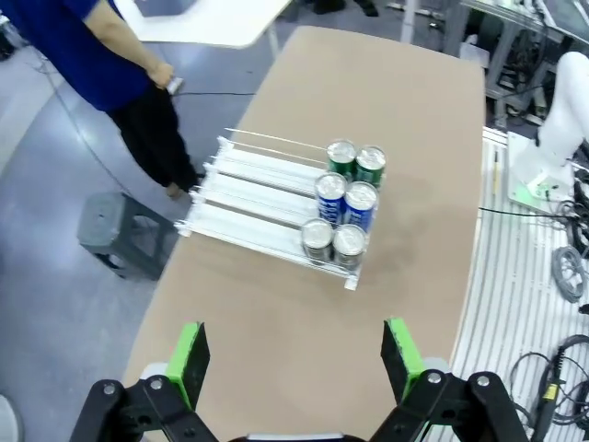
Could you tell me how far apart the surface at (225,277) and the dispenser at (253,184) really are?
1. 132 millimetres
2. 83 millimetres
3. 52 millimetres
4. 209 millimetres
4. 209 millimetres
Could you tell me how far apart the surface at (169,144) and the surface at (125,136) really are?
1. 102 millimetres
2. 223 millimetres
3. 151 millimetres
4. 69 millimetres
2. 223 millimetres
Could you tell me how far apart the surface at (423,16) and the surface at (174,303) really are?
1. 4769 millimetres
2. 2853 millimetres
2. 2853 millimetres
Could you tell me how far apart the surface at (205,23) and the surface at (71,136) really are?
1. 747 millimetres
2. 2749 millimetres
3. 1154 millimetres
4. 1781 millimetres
4. 1781 millimetres
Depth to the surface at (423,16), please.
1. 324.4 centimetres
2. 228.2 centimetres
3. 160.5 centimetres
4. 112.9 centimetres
2. 228.2 centimetres
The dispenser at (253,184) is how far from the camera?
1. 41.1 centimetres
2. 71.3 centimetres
2. 71.3 centimetres
